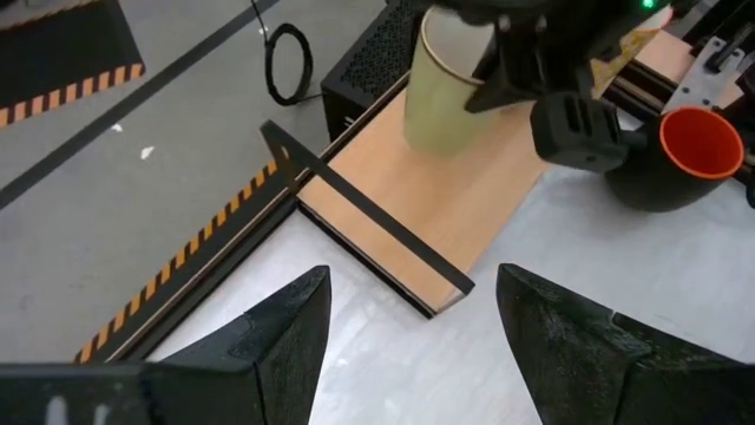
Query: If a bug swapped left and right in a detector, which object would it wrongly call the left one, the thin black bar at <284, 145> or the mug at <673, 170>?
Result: the mug
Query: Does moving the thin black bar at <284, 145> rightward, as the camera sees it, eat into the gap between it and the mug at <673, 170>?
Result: yes
